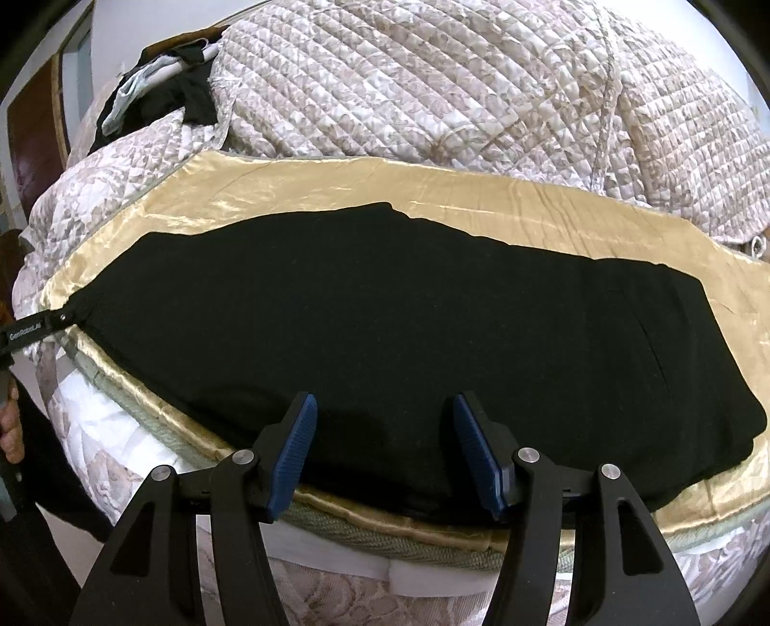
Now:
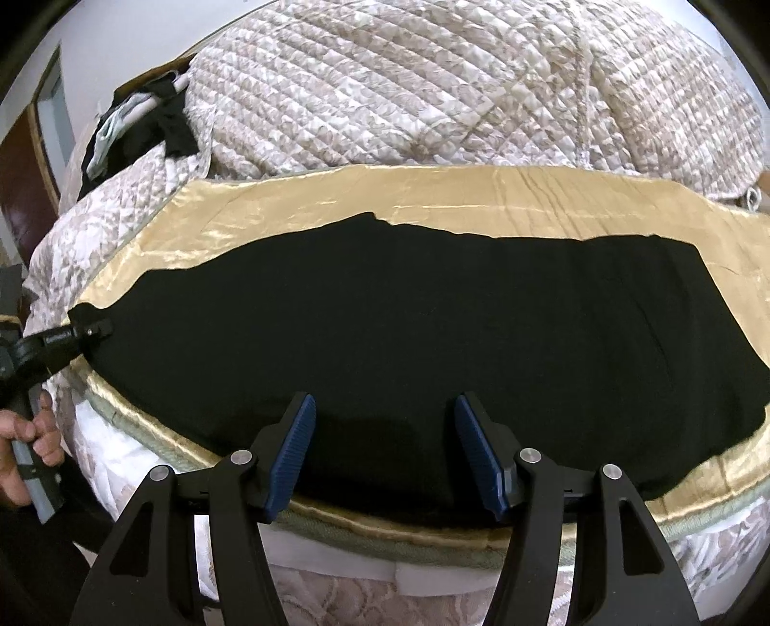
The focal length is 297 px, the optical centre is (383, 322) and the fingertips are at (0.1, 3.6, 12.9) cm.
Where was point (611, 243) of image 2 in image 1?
[621, 265]
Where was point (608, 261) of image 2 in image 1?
[617, 281]
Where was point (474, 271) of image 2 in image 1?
[488, 272]
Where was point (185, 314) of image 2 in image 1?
[184, 277]
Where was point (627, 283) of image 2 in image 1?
[634, 304]
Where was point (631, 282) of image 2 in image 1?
[637, 304]
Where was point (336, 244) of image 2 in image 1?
[349, 229]
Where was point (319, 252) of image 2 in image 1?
[331, 236]
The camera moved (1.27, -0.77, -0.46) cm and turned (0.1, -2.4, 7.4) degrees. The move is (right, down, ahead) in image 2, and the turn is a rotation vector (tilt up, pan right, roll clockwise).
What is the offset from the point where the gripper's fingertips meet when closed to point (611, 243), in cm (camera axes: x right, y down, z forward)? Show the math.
In image 1: (621, 265)
Lens distortion: too large to triangulate
Depth by eye ≈ 16.5 cm
Right of the camera ≈ 16.9 cm
Down from the camera ≈ -5.9 cm
Offset = (right, down, depth) − fingertips = (16.9, -5.9, 16.5) − (0.1, 3.6, 12.9) = (16.8, -9.5, 3.6) cm
Would closing now pinch that exact spot? no
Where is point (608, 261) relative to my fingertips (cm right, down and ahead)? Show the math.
In image 1: (617, 281)
Lens distortion: too large to triangulate
Depth by eye ≈ 15.5 cm
Right of the camera ≈ 15.3 cm
Down from the camera ≈ -4.2 cm
Offset = (right, down, depth) − fingertips = (15.3, -4.2, 15.5) − (0.1, 3.6, 12.9) = (15.2, -7.8, 2.6) cm
Would closing now pinch that exact spot? no
